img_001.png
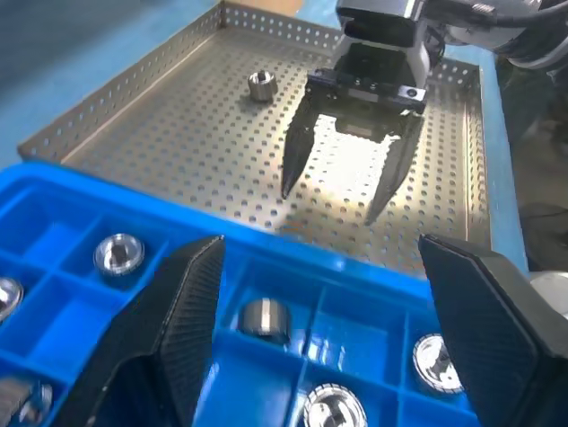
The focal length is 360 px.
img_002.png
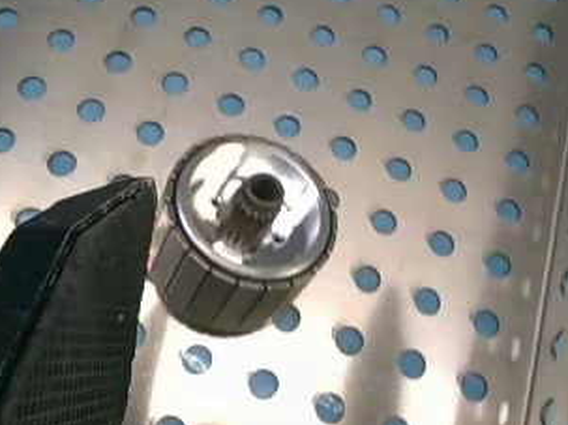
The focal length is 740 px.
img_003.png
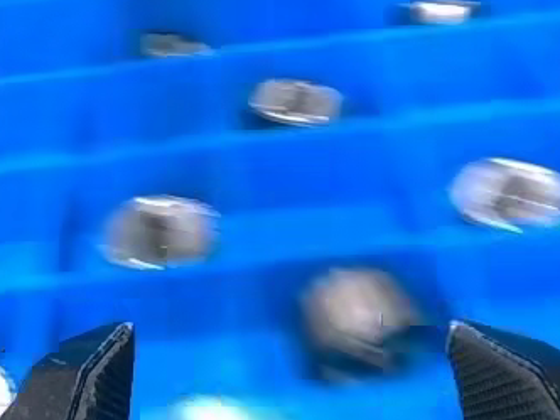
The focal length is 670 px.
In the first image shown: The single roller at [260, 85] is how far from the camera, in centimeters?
approximately 41.7 cm
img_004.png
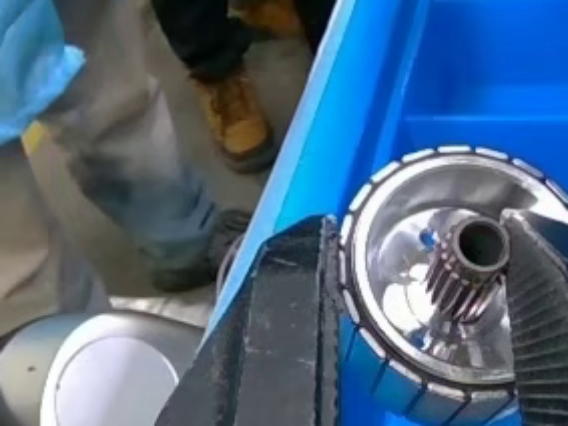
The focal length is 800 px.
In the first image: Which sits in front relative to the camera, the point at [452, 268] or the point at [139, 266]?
the point at [452, 268]
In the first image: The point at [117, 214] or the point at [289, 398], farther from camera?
the point at [117, 214]
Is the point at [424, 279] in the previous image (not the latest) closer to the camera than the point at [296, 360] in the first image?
yes
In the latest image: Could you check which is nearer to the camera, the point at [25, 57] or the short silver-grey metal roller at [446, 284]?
the short silver-grey metal roller at [446, 284]
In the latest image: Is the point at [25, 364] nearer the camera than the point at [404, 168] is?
no
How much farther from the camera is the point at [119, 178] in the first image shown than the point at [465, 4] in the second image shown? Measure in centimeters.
12.4 cm
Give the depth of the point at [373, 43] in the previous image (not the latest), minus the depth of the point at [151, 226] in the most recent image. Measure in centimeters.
-77.6 cm
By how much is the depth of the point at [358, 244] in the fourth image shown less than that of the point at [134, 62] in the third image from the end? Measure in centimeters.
6.5 cm
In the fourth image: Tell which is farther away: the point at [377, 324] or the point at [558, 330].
the point at [377, 324]
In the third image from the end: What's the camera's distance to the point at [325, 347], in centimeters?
approximately 16.2 cm
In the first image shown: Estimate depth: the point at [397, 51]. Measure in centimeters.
approximately 20.8 cm
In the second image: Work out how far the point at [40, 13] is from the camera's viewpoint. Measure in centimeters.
approximately 17.5 cm
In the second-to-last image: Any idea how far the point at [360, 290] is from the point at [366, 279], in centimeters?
approximately 0.5 cm
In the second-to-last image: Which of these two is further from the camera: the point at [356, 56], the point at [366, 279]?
the point at [356, 56]
